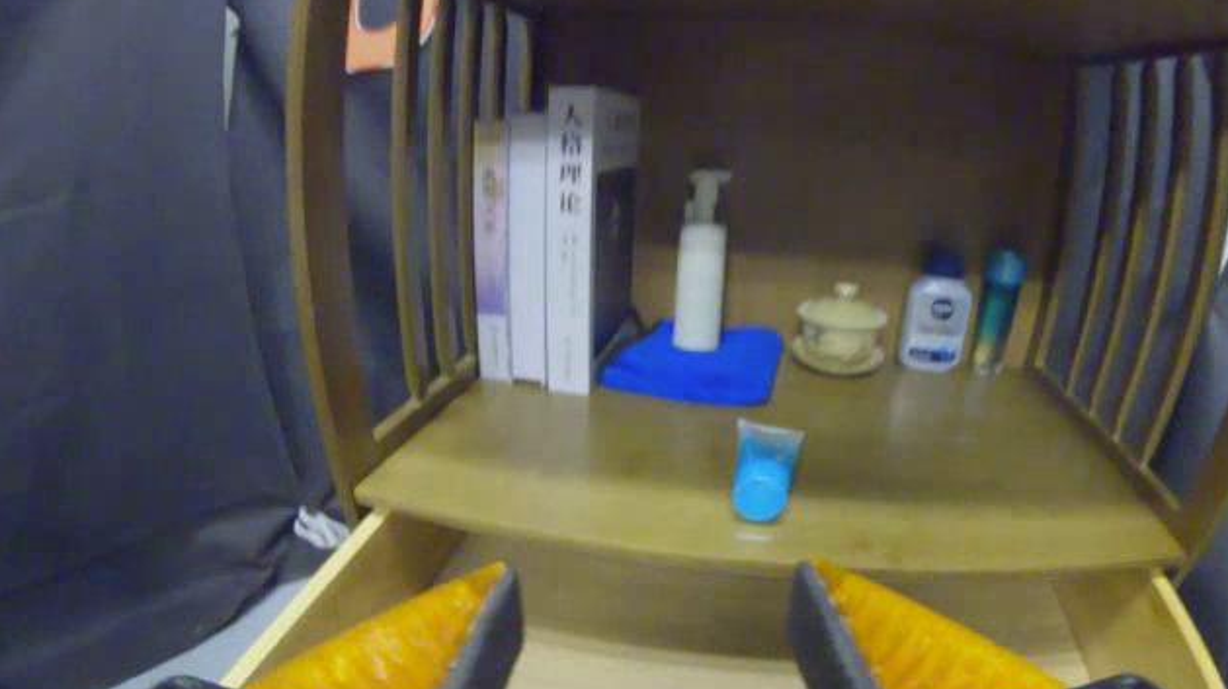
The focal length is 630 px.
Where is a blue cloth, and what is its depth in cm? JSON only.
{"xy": [717, 379], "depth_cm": 50.0}
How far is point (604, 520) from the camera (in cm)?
33.0
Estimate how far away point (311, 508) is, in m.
1.144
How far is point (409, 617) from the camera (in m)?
0.111
